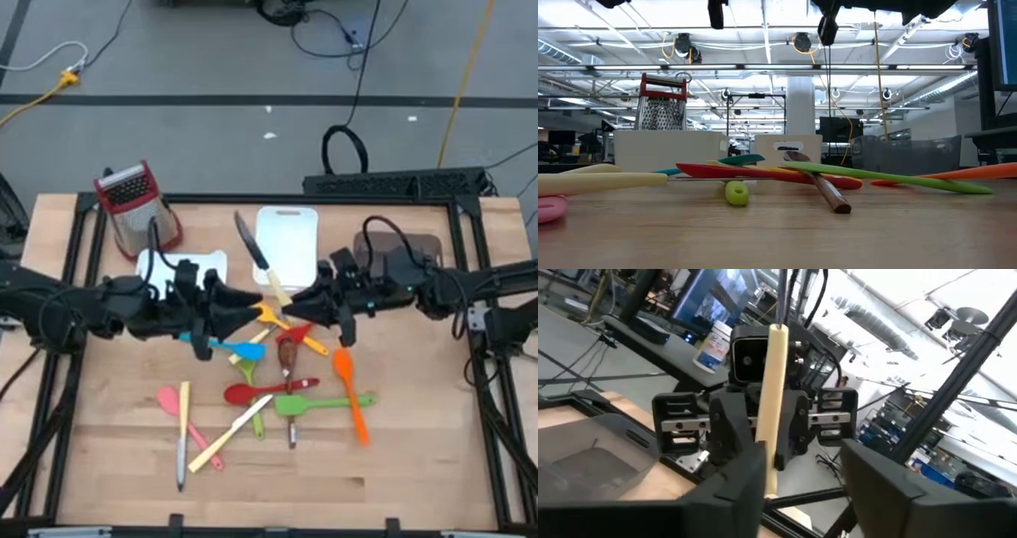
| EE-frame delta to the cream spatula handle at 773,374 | left 1.3 cm, up 2.8 cm, forward 2.6 cm |
